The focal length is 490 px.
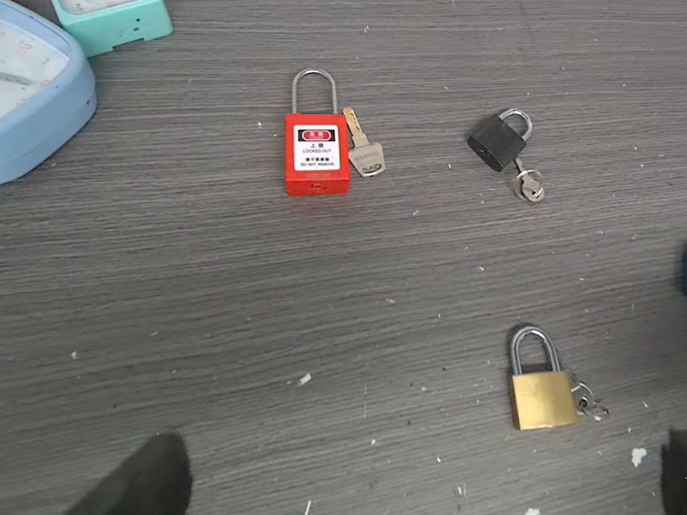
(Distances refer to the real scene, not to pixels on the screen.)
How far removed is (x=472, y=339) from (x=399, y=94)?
0.170 m

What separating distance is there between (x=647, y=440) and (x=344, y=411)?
0.176m

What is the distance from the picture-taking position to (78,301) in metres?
0.290

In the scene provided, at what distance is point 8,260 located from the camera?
29.6 cm

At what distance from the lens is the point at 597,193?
328 millimetres

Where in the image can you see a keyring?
(590, 400)

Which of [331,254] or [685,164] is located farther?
[685,164]

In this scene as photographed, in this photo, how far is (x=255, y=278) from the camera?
29.8 centimetres

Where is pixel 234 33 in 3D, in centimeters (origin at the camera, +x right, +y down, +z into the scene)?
(-7.6, -15.3, 35.4)

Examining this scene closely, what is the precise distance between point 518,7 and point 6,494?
43.9cm

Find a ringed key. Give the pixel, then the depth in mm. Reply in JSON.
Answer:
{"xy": [526, 184], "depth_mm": 324}

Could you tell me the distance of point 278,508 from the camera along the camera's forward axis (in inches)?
10.36

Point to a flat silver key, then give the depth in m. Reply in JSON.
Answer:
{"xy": [363, 147], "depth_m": 0.327}

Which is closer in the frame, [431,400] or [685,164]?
[431,400]

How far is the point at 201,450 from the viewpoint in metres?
0.270

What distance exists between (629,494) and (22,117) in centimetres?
37.4

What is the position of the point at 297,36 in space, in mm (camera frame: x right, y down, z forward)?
(-32, -155, 357)

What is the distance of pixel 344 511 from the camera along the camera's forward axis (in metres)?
0.264

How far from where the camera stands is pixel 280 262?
11.88 inches
